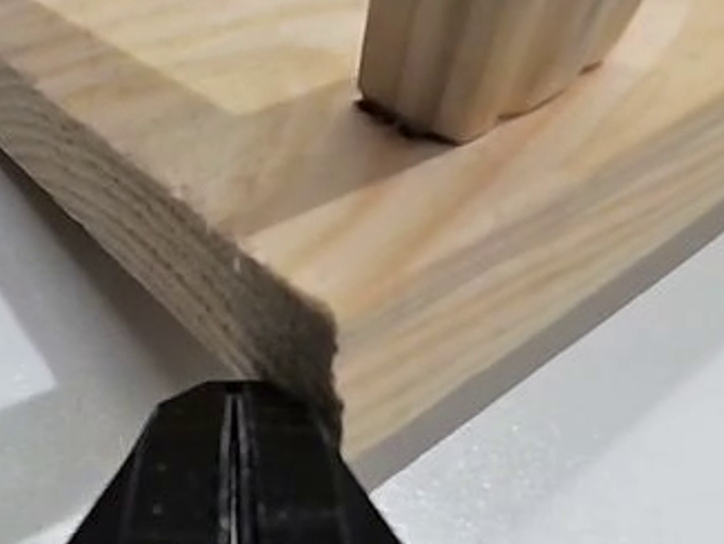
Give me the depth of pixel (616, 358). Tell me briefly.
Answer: From where the picture was taken, pixel (616, 358) is about 16.2 centimetres away.
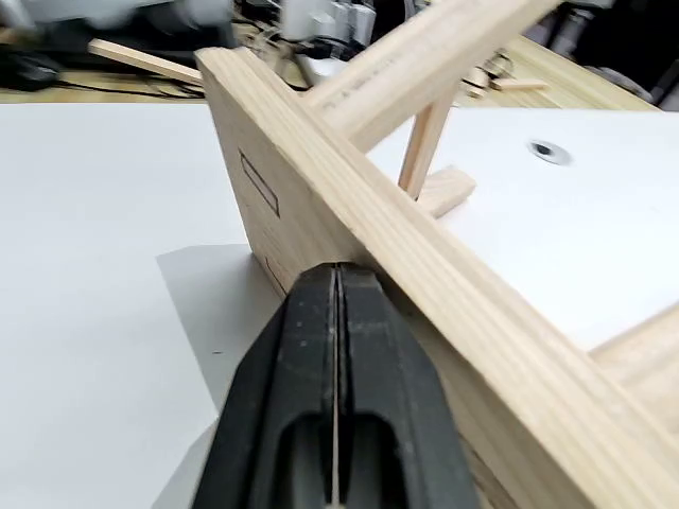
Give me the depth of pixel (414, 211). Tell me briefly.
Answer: From where the picture was taken, pixel (414, 211) is about 9.6 centimetres away.
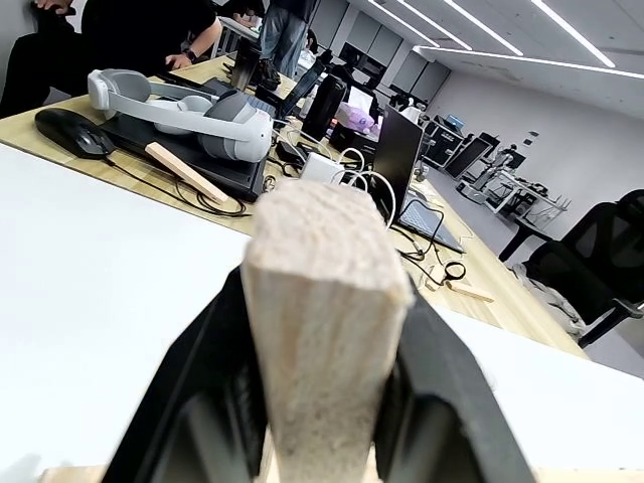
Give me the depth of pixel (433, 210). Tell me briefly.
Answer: From where the picture was taken, pixel (433, 210) is about 108.3 centimetres away.
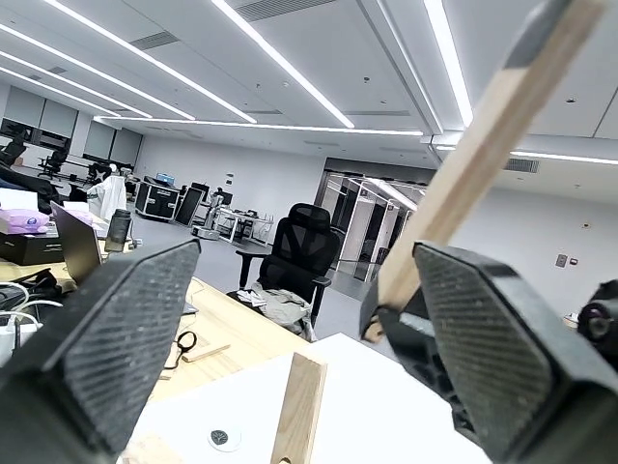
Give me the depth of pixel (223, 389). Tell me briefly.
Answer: From where the picture was taken, pixel (223, 389) is about 58.3 centimetres away.
